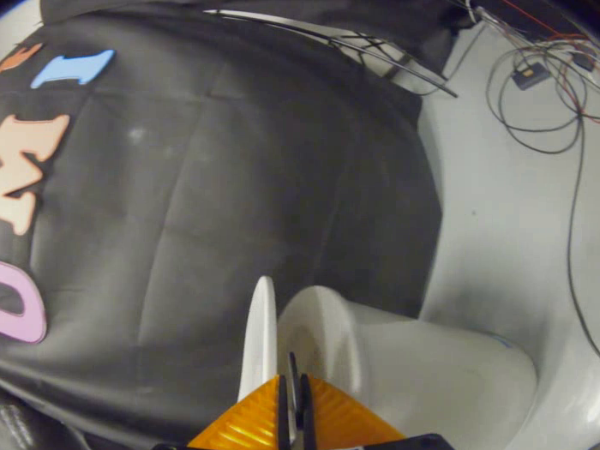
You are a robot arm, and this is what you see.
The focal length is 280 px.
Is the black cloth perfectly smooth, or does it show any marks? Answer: It isn't perfectly smooth, as it has faint crease lines running across it.
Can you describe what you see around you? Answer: I see a large black cloth with colourful letter-shaped pieces along the left side, and a pale grey surface with loose dark cables on the right. My orange gripper fingers are at the bottom, close to a white cylindrical object and a thin white piece.
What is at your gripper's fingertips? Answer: A thin white object with a rounded tip is right at my orange fingers, next to a white cylinder, though I can't tell for sure whether I'm gripping it.
Camera-to-black cloth booth wall at x=218, y=196 range? A rough figure will do. Answer: About 0.44 meters.
